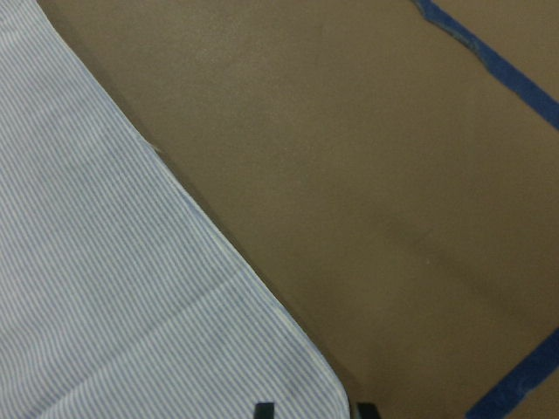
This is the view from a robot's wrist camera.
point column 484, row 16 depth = 8 inches.
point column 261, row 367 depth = 7 inches.
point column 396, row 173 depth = 7 inches.
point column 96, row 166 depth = 8 inches.
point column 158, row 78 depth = 8 inches.
